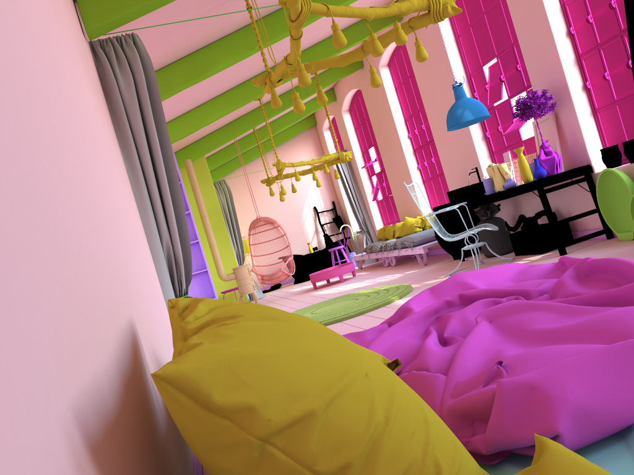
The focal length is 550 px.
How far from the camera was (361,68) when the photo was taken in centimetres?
1074

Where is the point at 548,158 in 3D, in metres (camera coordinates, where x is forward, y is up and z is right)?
(5.83, 0.91, 2.46)

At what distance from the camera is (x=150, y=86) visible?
162 inches

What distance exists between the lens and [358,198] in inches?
505

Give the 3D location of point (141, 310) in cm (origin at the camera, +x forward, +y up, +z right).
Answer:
(212, -26, -68)

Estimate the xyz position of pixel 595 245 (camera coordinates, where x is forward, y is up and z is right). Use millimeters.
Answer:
(5641, -14, 2859)

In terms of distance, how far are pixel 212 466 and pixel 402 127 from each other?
380 inches

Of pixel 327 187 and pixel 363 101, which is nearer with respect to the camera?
pixel 363 101

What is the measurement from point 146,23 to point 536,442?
4.63 m

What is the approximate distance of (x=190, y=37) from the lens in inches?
215

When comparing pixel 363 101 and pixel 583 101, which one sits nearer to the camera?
pixel 583 101

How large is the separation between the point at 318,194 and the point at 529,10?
9.02 meters

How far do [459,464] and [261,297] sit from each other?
11.1 m

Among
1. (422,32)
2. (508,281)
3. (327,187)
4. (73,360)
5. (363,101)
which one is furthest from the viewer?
(327,187)

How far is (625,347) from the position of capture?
134cm

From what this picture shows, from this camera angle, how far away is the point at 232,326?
3.38 feet

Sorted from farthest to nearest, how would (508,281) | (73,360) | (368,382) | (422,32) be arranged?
(422,32) > (508,281) > (368,382) > (73,360)

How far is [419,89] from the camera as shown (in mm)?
8818

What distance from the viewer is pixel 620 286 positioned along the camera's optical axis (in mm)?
1988

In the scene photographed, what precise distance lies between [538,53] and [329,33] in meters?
3.26

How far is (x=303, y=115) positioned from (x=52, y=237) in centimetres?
1175

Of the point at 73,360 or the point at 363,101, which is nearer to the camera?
the point at 73,360

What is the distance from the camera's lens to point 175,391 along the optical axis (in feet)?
2.64
